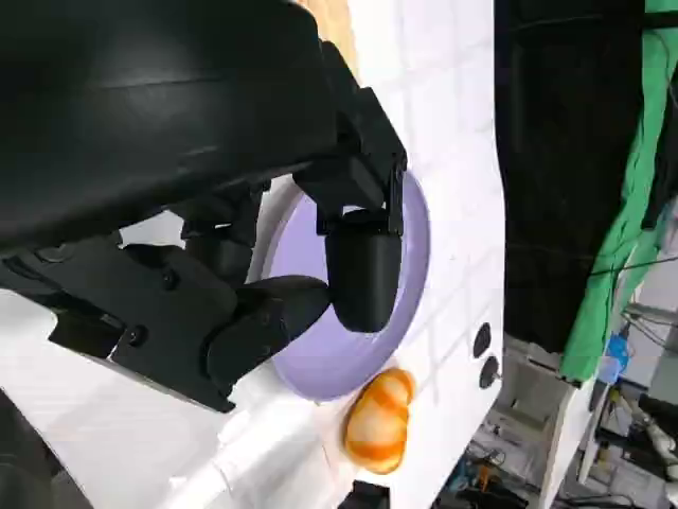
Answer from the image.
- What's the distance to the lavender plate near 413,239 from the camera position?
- 0.391 m.
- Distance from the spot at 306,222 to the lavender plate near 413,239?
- 0.130 m.
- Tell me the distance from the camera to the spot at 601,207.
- 0.793 m.
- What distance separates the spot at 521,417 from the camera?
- 1.268 m.
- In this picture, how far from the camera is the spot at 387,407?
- 0.399 m.
